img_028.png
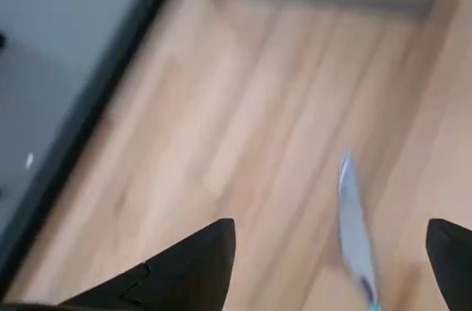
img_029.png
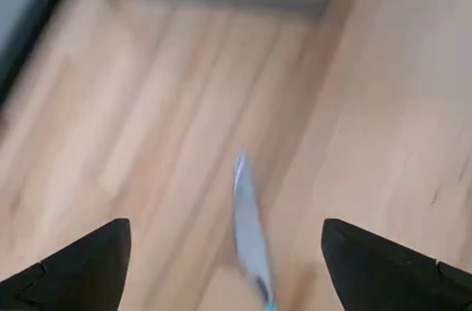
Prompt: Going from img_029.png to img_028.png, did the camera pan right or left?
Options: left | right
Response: left

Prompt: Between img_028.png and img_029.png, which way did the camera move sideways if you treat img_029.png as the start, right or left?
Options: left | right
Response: left

